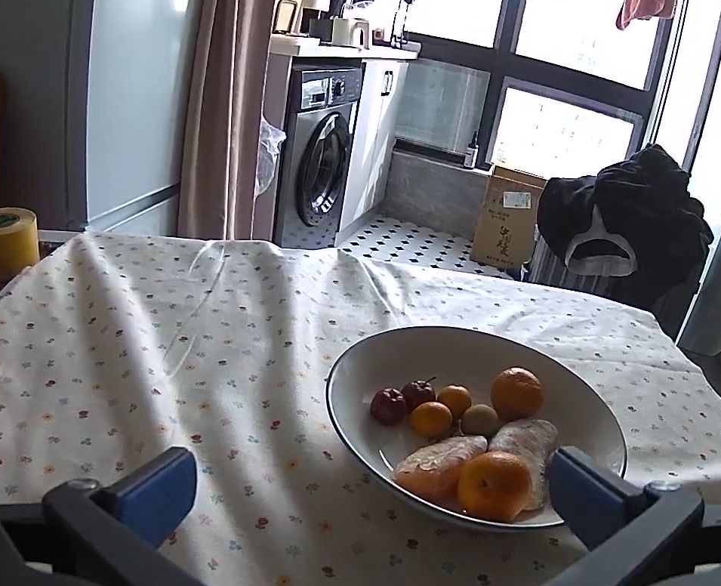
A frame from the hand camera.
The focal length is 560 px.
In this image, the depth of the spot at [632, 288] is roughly 1.25 m.
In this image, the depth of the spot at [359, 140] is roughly 2.34 m.
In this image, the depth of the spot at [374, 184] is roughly 2.80 m.
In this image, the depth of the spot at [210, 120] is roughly 1.23 m.
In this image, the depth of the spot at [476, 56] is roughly 2.68 m.
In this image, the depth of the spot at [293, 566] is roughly 0.27 m.
